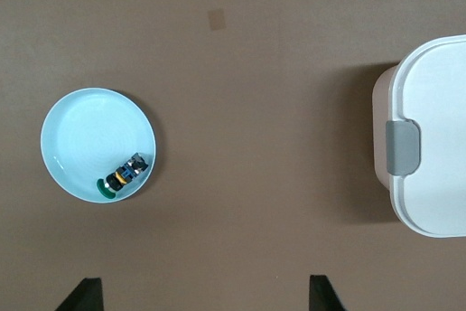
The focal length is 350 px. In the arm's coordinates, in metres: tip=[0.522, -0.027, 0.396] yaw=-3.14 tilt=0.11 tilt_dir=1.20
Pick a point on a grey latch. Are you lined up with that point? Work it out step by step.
Grey latch: at (403, 133)
Going straight down, the gripper lands at: (233, 141)
Offset right in the picture ≈ 0.198 m
Offset up in the picture ≈ 0.033 m
Picture right, in the arm's axes = (cos(yaw), sin(yaw)) = (cos(-3.14), sin(-3.14)) = (-1.000, -0.002)
Picture up, in the arm's axes = (-sin(yaw), cos(yaw)) = (0.002, -1.000)
Move = offset right · picture right + offset up · picture up = 0.198 · (-1.000, -0.002) + 0.033 · (0.002, -1.000) = (-0.198, -0.033) m
New position = tip + move = (0.522, -0.027) + (-0.198, -0.033) = (0.324, -0.060) m
Distance to move = √((-0.198)² + (-0.033)²) = 0.201 m
Lined up (within 0.02 m)? 0.201 ≥ 0.02, so no
